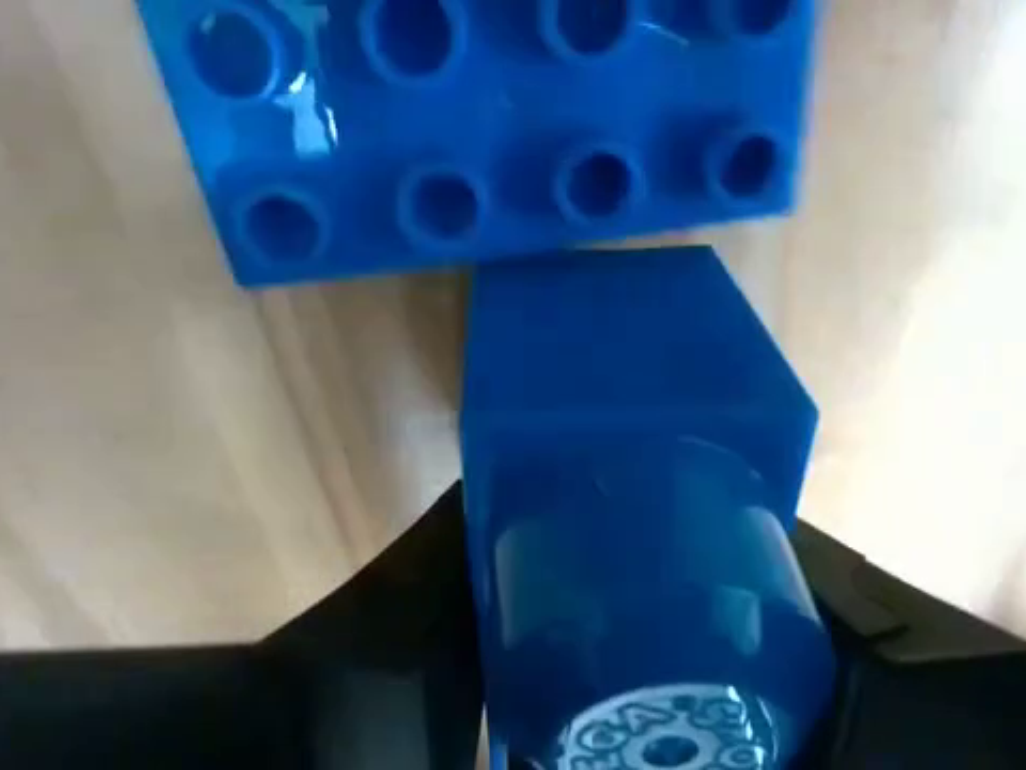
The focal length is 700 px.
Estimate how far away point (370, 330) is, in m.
0.11
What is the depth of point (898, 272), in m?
0.12
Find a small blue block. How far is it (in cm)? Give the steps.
Pixel: (422, 131)
Opposite edges: (187, 143), (798, 143)
Apparent size = 798 - 187 = 611 px
Physical size: about 6.3 cm
Depth = focal length * physical size / apparent size = 700 * 6.3 / 611 = 7.2 cm
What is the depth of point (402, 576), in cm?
7.2
